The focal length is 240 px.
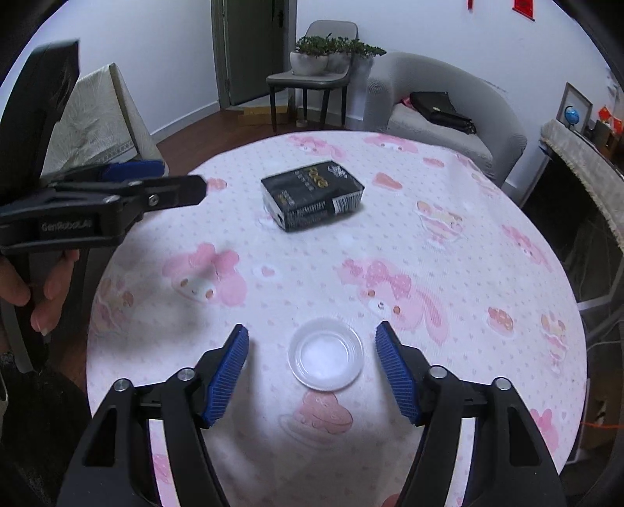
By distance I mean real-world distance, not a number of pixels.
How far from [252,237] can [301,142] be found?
0.164 m

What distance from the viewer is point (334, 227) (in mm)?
185

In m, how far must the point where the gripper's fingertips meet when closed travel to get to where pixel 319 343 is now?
0.010

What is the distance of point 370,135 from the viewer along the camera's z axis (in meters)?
0.295

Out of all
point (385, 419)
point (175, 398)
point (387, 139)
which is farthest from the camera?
point (387, 139)

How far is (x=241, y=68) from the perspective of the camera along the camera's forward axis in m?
1.704

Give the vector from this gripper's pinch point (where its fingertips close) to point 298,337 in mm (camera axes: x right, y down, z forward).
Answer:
(-9, 6, 4)

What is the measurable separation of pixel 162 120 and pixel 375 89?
5.691ft

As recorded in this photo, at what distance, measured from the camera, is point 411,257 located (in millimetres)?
170

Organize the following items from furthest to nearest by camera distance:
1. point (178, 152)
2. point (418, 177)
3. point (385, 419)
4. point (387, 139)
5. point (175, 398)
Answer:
point (178, 152), point (387, 139), point (418, 177), point (385, 419), point (175, 398)

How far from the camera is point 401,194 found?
0.216 meters

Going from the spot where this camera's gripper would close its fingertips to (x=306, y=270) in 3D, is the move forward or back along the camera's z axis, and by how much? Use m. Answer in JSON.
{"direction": "forward", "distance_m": 0.032}

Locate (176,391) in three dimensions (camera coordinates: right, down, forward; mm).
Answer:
(-45, 43, 62)

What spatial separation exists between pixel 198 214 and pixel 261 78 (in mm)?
2696

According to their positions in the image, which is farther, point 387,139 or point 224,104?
point 224,104

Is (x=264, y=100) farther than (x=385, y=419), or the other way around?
(x=264, y=100)

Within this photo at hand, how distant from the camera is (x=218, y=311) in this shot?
140 mm

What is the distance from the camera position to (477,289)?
0.154m

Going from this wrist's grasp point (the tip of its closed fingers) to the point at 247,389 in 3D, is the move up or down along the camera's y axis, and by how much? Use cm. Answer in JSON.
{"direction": "down", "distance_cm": 3.1}

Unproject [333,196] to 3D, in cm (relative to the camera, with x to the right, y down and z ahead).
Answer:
(1.6, -5.1, 17.8)

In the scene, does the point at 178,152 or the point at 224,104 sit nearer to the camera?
the point at 178,152

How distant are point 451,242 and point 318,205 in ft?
0.390

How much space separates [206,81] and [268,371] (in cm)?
241.5

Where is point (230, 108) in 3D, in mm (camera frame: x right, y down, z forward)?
(-799, -1514, 1889)

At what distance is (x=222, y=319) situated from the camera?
0.450 feet

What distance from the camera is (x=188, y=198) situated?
121 mm

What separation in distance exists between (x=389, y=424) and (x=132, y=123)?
2.401 ft
